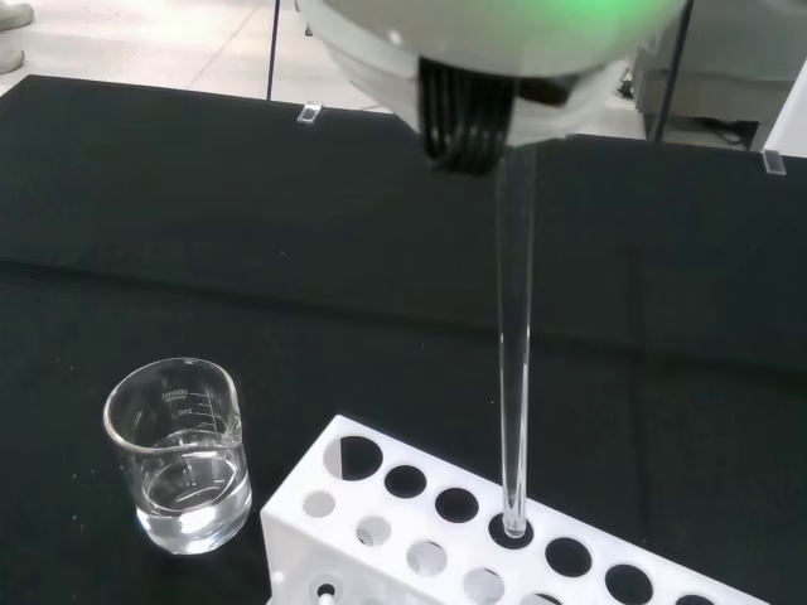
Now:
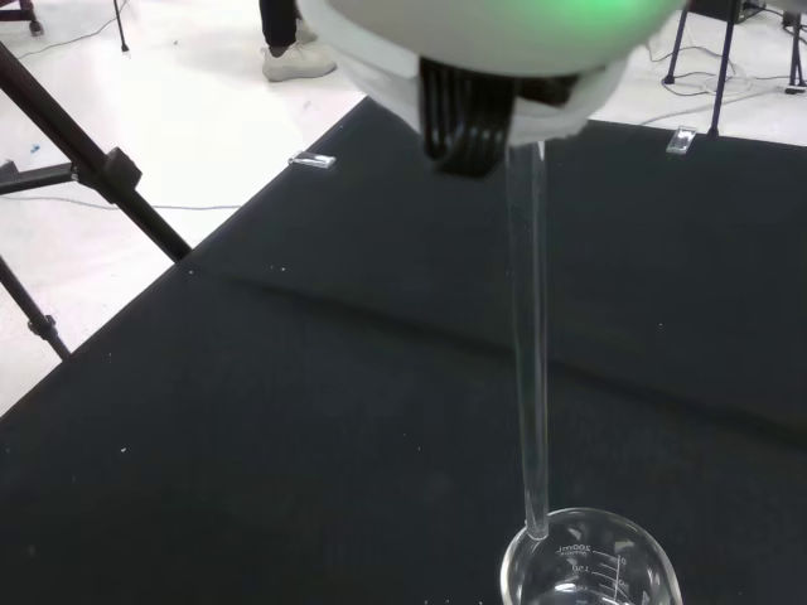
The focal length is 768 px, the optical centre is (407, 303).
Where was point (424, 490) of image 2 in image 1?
[74, 396]
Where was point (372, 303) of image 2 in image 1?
[27, 256]
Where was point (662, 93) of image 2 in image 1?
[350, 90]
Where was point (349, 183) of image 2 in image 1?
[5, 155]
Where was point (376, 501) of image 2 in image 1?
[29, 410]
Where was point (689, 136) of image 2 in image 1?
[316, 109]
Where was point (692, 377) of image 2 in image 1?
[302, 287]
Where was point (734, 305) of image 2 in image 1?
[338, 233]
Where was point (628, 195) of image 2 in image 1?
[264, 156]
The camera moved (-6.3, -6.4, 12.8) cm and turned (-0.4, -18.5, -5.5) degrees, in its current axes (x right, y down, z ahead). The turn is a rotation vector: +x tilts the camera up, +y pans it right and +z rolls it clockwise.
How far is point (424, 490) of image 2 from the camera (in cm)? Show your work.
In image 1: (74, 396)
Lens distortion: small
With the camera's turn undone = (74, 396) rotated by (0.4, 18.5, 5.5) degrees = (334, 365)
Shift in y = 365 - 490 = -125 px
Pixels from centre = 365 - 303 = 62 px
Depth = (focal length * move down - pixels from centre * move ahead) / shift = (768 * (-6.4) - 62 * 12.8) / (-125) = (-4915.2 - 793.6) / (-125) = -5708.8 / (-125) = 45.7 cm
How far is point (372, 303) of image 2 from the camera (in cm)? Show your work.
In image 1: (27, 256)
Lens distortion: small
With the camera's turn undone = (27, 256) rotated by (0.4, 18.5, 5.5) degrees = (307, 234)
Shift in y = 234 - 303 = -69 px
Pixels from centre = 234 - 303 = -69 px
Depth = (focal length * move down - pixels from centre * move ahead) / shift = (768 * (-6.4) - (-69) * 12.8) / (-69) = (-4915.2 - (-883.2)) / (-69) = -4032 / (-69) = 58.4 cm
